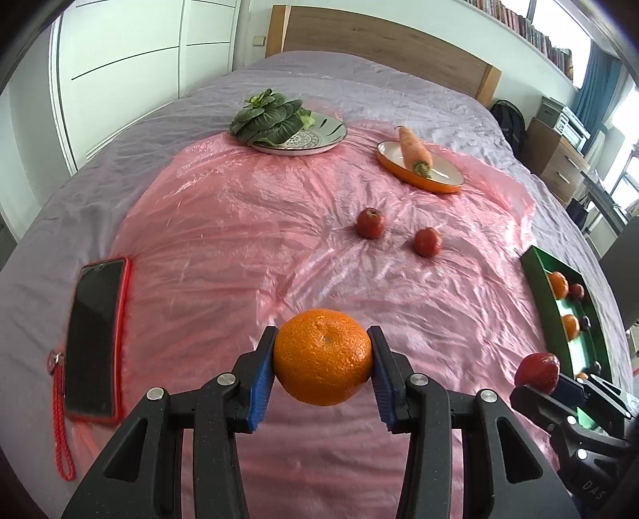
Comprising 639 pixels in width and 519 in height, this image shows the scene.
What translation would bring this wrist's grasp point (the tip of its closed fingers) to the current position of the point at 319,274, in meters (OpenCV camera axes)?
(0.000, -0.031, 0.080)

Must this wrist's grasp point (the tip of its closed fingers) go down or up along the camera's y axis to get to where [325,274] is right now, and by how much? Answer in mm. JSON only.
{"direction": "up", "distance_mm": 30}

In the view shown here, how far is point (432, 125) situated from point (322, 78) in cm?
51.3

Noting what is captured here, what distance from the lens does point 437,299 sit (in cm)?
21.5

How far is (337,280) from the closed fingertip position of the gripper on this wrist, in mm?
85

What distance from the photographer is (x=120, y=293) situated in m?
0.169

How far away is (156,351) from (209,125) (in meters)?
0.406

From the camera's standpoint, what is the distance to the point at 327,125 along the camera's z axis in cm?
43.0

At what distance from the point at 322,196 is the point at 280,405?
22.0 centimetres

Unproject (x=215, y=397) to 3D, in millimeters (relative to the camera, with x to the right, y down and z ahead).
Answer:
(-34, 42, 67)

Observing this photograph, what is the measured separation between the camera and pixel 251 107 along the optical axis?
1.021 feet

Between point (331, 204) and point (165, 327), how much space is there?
0.210 m

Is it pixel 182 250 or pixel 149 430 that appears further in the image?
pixel 182 250

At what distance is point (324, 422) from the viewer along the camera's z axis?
139 millimetres

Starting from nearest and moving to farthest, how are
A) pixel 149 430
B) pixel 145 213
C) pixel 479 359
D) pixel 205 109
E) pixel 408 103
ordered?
pixel 149 430
pixel 479 359
pixel 145 213
pixel 205 109
pixel 408 103

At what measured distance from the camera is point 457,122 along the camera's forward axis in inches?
31.80

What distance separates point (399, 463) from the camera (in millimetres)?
123

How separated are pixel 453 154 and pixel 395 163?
0.188m

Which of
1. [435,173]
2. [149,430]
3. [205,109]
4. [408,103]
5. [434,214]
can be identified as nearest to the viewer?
[149,430]

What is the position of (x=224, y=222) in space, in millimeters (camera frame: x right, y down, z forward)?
(-92, -45, 220)

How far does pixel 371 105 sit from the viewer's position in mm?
610

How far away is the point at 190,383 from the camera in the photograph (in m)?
0.140

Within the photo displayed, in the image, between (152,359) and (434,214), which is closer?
(152,359)

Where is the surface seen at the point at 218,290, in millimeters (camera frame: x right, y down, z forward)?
(-81, 17, 184)

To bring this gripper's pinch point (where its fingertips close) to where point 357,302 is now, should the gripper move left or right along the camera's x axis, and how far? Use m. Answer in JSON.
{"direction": "right", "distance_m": 0.031}

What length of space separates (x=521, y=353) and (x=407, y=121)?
0.652m

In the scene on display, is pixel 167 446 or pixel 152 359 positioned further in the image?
pixel 152 359
